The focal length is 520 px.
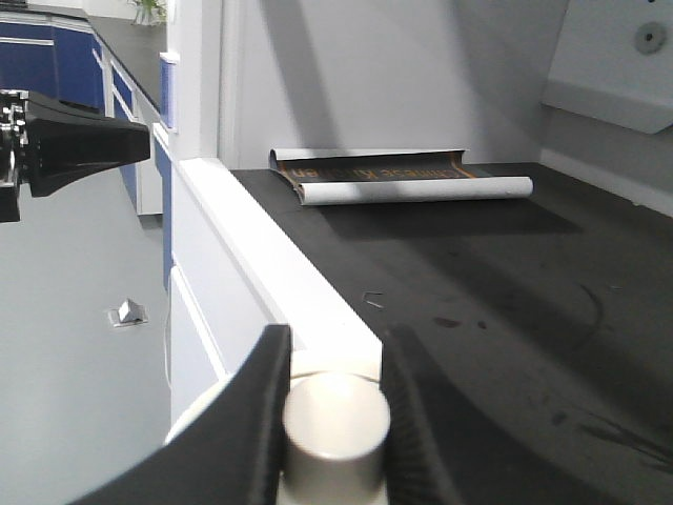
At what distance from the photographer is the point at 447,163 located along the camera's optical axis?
1039mm

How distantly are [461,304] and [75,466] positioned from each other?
1182 millimetres

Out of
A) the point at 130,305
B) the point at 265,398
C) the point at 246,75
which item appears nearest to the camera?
the point at 265,398

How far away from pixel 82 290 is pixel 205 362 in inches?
55.64

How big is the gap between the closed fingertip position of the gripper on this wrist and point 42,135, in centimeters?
26.7

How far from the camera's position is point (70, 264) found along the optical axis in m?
2.16

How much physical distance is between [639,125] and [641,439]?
0.72 meters

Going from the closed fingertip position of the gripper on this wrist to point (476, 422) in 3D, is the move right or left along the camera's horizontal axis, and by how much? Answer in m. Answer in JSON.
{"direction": "right", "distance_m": 0.022}

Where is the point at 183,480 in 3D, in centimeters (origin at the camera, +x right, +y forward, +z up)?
(-1.8, 6.3, -2.9)

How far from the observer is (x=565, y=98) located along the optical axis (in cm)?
107.0

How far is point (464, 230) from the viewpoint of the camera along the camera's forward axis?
74.7 centimetres

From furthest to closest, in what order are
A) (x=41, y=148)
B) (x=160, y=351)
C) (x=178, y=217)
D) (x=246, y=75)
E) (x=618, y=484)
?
(x=160, y=351) → (x=178, y=217) → (x=246, y=75) → (x=618, y=484) → (x=41, y=148)

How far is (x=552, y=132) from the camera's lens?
44.84 inches

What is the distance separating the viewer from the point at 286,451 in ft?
0.34

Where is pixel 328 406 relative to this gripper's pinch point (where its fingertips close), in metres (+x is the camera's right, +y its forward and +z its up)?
(-0.002, -0.012, -0.005)

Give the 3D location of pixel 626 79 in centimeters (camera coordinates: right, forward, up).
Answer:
(52.6, 95.6, 28.7)

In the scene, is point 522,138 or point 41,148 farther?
point 522,138

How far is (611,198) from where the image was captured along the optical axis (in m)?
0.99

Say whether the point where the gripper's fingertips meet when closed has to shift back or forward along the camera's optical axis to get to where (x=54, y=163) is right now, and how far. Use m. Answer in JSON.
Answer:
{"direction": "forward", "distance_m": 0.194}

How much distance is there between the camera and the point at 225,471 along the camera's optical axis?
6.5cm

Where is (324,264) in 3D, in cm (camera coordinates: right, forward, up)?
(-1.4, 59.8, -3.2)

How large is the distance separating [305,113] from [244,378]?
0.83m

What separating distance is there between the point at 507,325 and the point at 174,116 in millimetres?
587

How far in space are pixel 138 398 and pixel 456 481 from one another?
1638 millimetres

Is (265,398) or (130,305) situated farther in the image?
(130,305)

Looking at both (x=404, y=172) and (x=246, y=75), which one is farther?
(x=404, y=172)

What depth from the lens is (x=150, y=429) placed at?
142.7 centimetres
